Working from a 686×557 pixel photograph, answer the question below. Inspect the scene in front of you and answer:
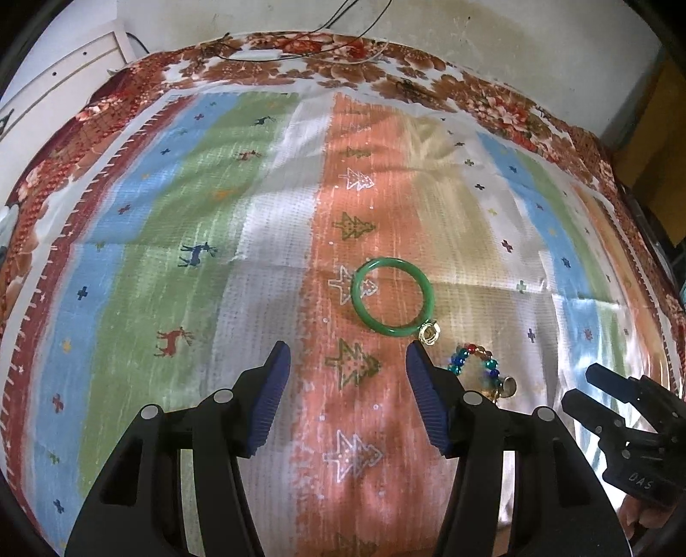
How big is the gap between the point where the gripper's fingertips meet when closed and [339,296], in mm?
91

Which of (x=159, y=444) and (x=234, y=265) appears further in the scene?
(x=234, y=265)

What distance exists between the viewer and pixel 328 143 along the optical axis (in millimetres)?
328

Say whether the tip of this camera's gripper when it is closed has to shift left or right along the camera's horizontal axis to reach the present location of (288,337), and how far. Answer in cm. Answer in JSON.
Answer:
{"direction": "left", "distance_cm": 4.4}

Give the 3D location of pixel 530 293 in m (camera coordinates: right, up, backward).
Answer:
(0.213, -0.012, -0.254)

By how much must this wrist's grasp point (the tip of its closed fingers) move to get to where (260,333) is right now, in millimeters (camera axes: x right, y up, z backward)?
(-65, -3, -58)

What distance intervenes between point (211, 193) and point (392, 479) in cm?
31.7

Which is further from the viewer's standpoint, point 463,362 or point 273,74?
point 273,74

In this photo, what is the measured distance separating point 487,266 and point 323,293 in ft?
0.597

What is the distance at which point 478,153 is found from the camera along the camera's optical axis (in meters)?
0.406

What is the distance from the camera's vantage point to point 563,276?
285 mm

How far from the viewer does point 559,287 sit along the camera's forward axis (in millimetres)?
271

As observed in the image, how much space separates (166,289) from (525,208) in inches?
18.90

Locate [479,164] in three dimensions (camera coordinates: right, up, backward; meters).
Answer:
(0.227, 0.203, -0.379)

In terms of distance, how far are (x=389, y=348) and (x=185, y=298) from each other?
17.2 cm

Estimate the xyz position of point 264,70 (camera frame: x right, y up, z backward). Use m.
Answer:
(-0.205, 0.522, -0.466)

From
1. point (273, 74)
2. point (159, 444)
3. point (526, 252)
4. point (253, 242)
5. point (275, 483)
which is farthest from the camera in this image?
point (273, 74)

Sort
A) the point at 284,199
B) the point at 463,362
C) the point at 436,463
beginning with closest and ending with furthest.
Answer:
the point at 436,463, the point at 463,362, the point at 284,199

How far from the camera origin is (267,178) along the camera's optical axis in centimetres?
27.5

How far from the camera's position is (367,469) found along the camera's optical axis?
0.497ft

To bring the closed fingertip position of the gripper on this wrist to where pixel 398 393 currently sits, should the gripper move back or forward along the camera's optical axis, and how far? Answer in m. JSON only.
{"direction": "forward", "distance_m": 0.055}

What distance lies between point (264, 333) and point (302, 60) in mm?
699

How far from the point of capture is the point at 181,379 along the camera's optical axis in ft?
0.514

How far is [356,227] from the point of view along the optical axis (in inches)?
10.20

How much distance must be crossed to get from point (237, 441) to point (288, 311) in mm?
144

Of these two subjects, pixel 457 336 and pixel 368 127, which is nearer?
pixel 457 336

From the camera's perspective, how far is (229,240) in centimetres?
22.4
